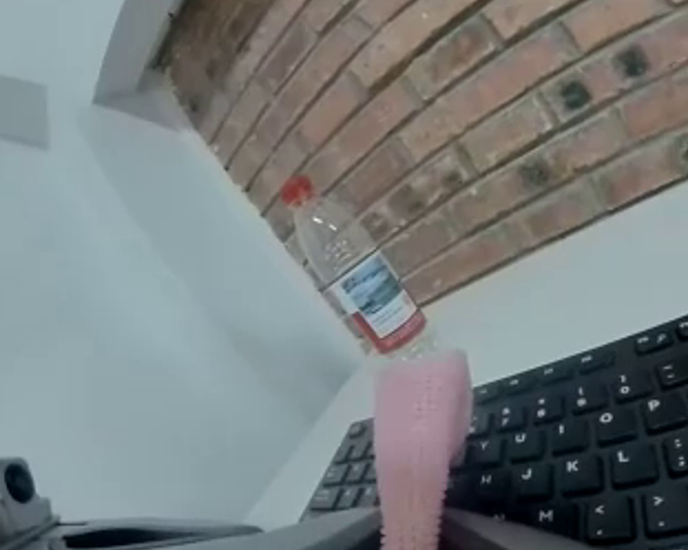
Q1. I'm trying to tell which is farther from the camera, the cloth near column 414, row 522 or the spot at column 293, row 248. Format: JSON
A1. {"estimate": "spot at column 293, row 248"}

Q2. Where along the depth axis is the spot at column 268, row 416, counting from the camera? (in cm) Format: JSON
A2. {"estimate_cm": 51}

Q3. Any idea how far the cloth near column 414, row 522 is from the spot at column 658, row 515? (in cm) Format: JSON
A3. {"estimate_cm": 7}

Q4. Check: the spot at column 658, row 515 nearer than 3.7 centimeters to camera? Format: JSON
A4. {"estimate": false}

